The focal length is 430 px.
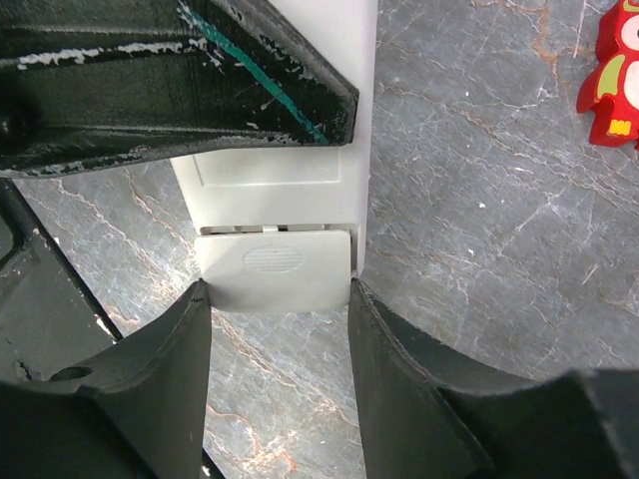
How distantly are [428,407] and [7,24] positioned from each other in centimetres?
9.5

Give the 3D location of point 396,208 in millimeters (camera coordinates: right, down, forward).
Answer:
(43, -18, 250)

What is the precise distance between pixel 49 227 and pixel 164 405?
250mm

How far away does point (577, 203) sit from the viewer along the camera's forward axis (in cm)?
24.1

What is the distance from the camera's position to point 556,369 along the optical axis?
24.0 cm

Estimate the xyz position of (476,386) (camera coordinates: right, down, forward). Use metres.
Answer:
(0.022, 0.021, 0.063)

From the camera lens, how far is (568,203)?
0.791ft

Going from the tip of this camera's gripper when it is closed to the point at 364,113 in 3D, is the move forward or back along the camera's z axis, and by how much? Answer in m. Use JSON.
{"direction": "back", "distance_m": 0.046}

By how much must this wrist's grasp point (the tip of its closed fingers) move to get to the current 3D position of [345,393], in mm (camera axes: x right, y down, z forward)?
(28, 72, 102)

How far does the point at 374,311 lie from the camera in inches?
4.39

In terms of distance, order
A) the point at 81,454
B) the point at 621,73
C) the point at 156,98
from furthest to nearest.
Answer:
1. the point at 621,73
2. the point at 156,98
3. the point at 81,454

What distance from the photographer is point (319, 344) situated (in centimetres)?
25.3

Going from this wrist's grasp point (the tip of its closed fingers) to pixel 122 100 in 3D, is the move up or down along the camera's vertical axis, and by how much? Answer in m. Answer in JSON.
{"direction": "up", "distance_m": 0.046}

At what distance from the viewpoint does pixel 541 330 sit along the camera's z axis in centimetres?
24.1

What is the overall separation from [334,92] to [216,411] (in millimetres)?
227

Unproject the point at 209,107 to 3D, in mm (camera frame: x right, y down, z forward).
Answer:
(-23, -28, 89)

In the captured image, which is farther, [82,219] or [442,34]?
[82,219]

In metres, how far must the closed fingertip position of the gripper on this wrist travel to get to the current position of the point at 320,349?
0.12

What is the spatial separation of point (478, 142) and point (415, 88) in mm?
47

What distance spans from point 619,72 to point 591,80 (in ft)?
0.04

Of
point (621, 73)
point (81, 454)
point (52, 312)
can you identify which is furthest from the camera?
point (52, 312)

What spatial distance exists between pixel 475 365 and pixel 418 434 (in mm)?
19

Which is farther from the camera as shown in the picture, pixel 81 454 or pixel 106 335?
pixel 106 335

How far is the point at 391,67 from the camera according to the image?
9.90 inches

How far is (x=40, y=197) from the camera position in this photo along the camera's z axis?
0.898 ft

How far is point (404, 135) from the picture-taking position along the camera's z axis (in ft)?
0.82

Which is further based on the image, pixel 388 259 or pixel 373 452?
pixel 388 259
